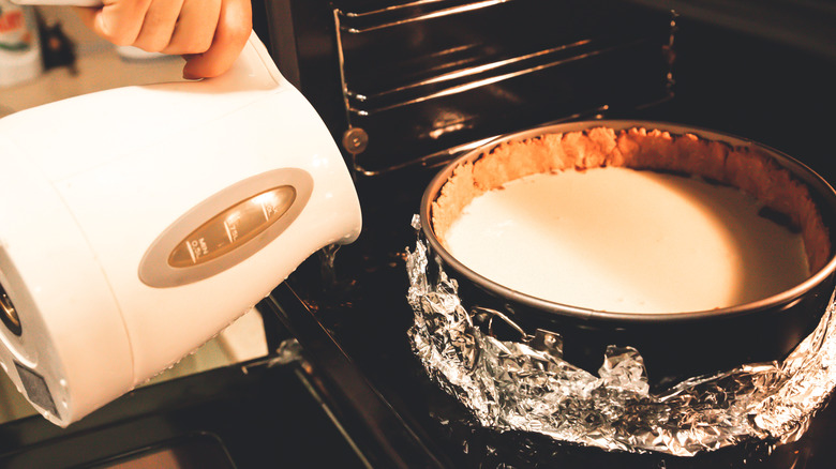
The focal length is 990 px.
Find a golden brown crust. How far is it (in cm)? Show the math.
Pixel: (638, 155)
Edge pixels: (461, 165), (808, 191)
Size in the image = √((808 - 461)² + (191 - 165)²) = 348 px
Real size ≈ 21.0 cm
Distance = focal length × real size / size in the image = 990 × 21.0 / 348 = 59.7 cm
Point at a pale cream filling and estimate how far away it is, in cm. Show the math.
Pixel: (628, 241)
Edge pixels: (451, 228), (805, 257)
Size in the image = √((805 - 451)² + (257 - 228)²) = 355 px
Real size ≈ 20.0 cm
Distance = focal length × real size / size in the image = 990 × 20.0 / 355 = 55.8 cm
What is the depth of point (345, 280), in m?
0.565
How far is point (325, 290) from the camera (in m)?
0.558
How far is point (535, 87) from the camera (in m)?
0.626
